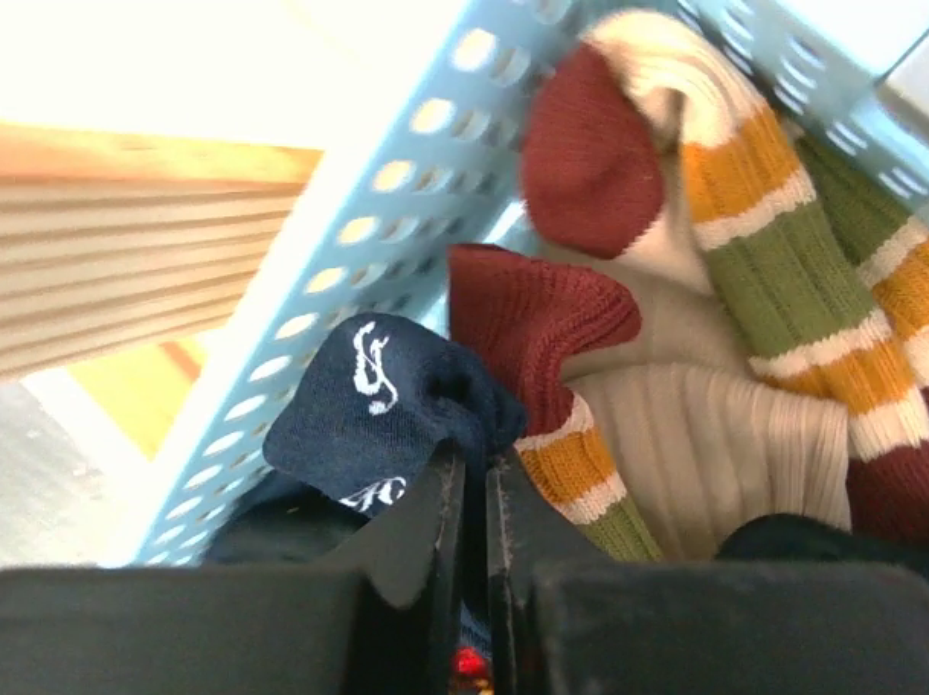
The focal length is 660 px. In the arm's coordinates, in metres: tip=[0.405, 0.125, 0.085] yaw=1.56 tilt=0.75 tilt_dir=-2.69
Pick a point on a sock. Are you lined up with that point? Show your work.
Sock: at (536, 311)
Going straight down, the gripper lands at: (548, 396)
Error right in the picture ≈ 0.013 m
Error up in the picture ≈ 0.032 m
Picture right, in the arm's axes = (cos(yaw), sin(yaw)) = (cos(1.56), sin(1.56)) = (0.011, 1.000)
Picture up, in the arm's axes = (-sin(yaw), cos(yaw)) = (-1.000, 0.011)
Move = error right × picture right + error up × picture up = 0.013 × (0.011, 1.000) + 0.032 × (-1.000, 0.011) = (-0.032, 0.013) m
Target = tip + move = (0.405, 0.125) + (-0.032, 0.013) = (0.373, 0.138) m
Length of the move = √((-0.032)² + 0.013²) = 0.035 m
Lined up (within 0.02 m)? 0.035 ≥ 0.02, so no
